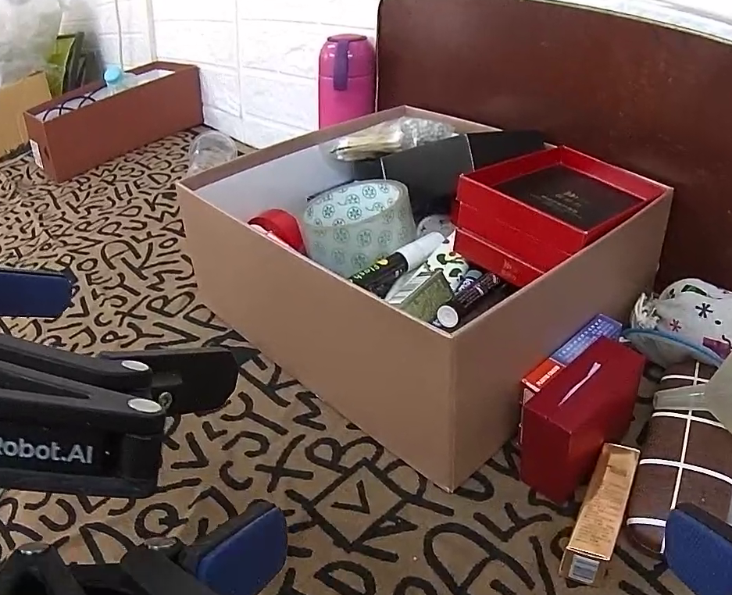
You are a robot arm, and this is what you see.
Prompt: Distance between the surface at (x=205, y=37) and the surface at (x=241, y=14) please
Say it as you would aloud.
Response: five inches

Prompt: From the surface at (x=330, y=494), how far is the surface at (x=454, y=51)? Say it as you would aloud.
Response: seventeen inches

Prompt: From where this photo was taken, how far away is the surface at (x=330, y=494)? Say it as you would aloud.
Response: thirteen inches

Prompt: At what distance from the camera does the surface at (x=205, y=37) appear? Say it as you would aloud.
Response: thirty-five inches

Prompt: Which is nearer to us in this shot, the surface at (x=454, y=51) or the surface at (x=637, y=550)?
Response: the surface at (x=637, y=550)

